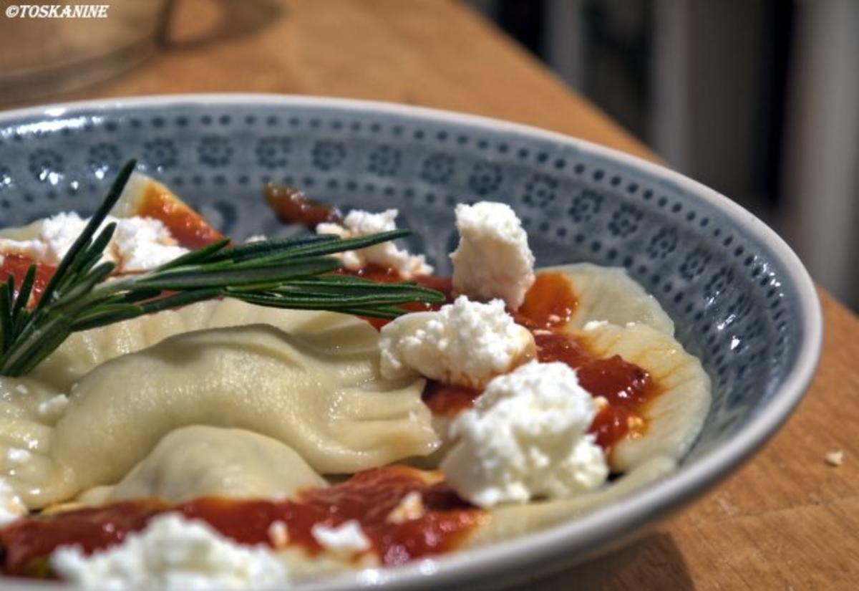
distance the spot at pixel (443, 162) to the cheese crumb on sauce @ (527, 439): 16.2 cm
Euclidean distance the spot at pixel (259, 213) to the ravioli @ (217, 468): 14.9 cm
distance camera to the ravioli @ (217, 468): 37.5 cm
